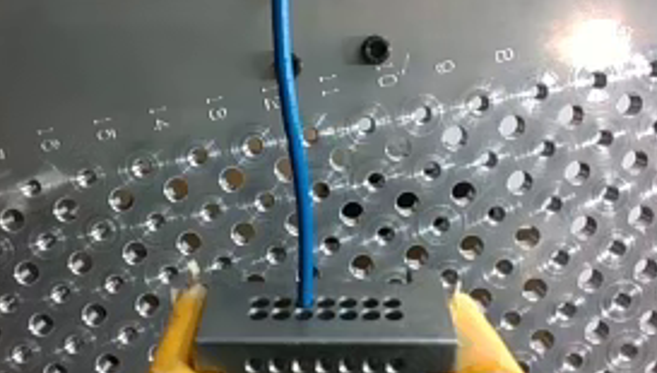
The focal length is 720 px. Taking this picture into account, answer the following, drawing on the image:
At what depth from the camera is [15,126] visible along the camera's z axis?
0.25m

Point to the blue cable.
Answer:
[297,147]

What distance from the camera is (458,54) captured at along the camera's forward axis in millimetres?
250

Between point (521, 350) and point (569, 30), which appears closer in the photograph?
point (569, 30)

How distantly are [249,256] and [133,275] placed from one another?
0.140 ft

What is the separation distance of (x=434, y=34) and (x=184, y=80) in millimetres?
87

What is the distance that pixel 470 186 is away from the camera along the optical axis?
0.26 meters

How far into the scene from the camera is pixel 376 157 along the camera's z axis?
0.839 ft

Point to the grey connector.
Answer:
[326, 326]

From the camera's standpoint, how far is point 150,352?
0.879 feet

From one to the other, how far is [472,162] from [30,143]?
15.5 cm

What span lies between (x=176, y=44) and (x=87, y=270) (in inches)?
3.50

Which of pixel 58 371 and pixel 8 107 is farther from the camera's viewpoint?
pixel 58 371

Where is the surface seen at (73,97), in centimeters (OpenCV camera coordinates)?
(-8.8, -3.1, 25.1)

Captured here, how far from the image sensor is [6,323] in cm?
26.4

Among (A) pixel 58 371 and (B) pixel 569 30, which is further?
(A) pixel 58 371

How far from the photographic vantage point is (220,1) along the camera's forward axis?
24.6 cm

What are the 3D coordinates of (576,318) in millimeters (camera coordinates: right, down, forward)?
(91, 49, 267)

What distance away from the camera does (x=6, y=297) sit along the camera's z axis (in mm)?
264
